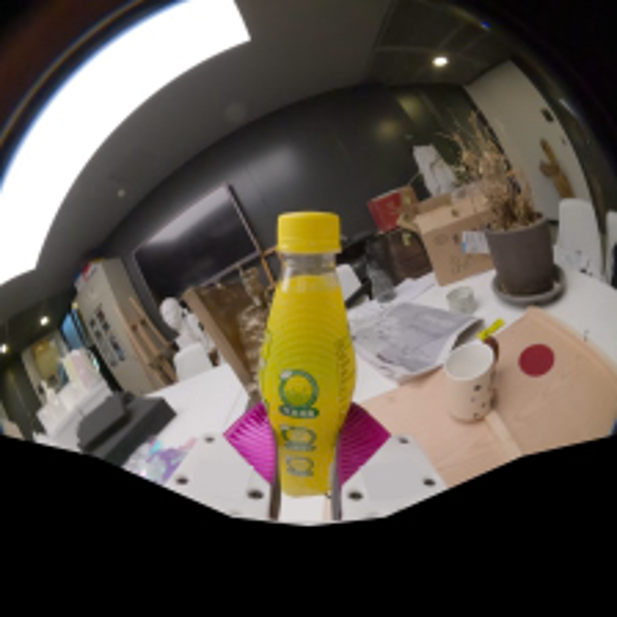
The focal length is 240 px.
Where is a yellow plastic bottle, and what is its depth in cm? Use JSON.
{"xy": [307, 359], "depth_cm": 9.7}
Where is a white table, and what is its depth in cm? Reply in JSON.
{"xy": [207, 409], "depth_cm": 80.1}
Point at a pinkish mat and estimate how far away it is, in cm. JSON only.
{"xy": [455, 414], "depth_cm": 30.0}
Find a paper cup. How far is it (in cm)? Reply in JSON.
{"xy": [472, 378], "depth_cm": 25.7}
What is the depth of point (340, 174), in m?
2.247
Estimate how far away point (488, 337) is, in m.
0.320
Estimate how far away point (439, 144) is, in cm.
216.9
